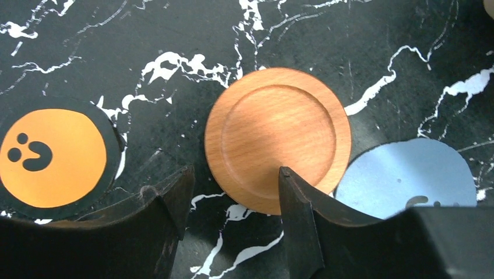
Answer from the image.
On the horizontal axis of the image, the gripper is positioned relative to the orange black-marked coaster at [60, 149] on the right.
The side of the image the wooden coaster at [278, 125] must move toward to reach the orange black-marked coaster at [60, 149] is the left.
